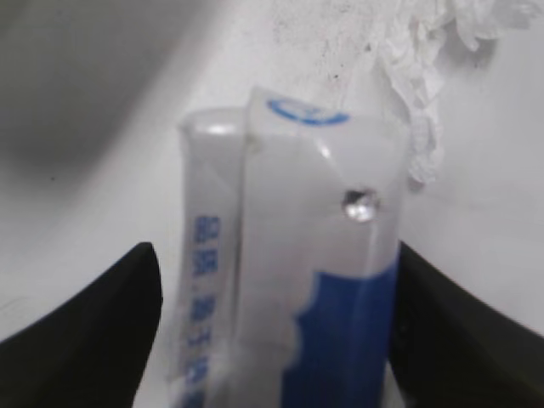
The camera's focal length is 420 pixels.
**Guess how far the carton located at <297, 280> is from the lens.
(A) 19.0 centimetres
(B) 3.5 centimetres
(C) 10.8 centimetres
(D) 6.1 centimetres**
(D)

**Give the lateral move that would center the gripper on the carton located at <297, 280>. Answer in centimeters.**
right 0.3 centimetres

